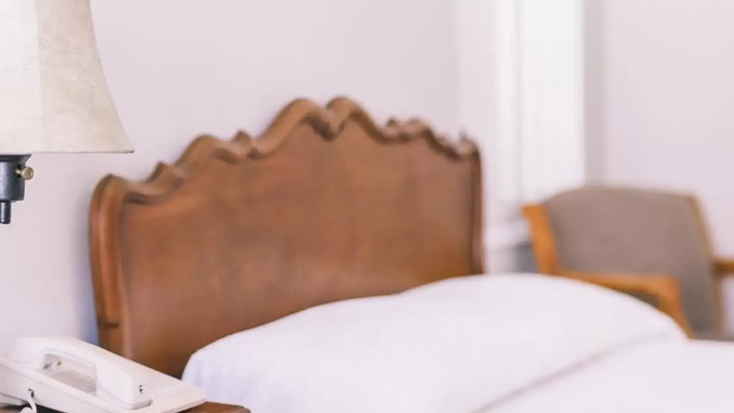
Of the chair backrest cushion and the wooden headboard, which one is farther from the camera?
Options: the chair backrest cushion | the wooden headboard
the chair backrest cushion
